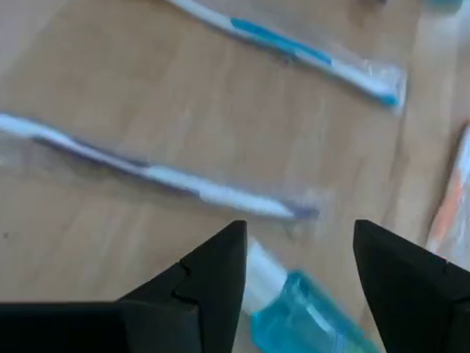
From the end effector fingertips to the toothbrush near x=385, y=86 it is 0.143 m.
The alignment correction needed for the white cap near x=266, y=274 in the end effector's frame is 0.011 m to the left and 0.033 m down.
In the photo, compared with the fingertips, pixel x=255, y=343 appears lower.
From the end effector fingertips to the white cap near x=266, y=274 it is 0.041 m.
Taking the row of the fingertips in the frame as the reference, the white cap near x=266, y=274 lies below it.
